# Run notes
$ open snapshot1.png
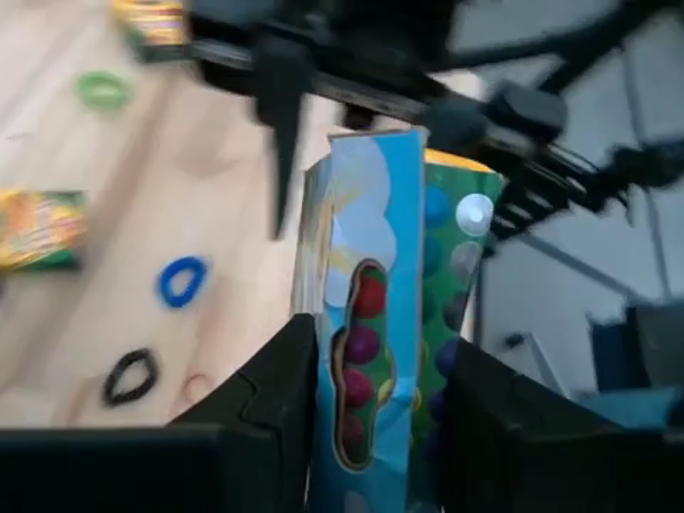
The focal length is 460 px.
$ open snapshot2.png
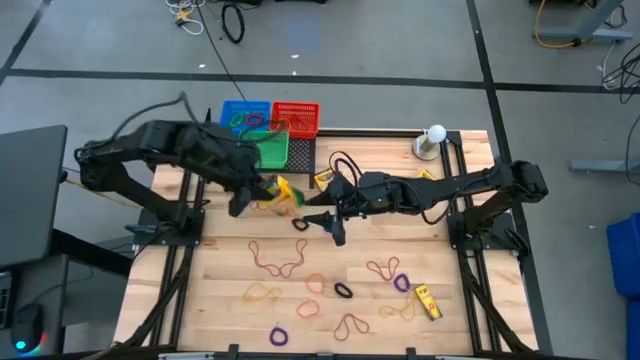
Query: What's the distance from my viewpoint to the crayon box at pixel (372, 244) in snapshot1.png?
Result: Close to 3.0 inches.
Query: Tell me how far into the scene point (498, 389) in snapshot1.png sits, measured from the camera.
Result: It's about 2.7 inches away.
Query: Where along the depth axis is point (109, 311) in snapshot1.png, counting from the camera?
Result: It's about 16.7 inches away.
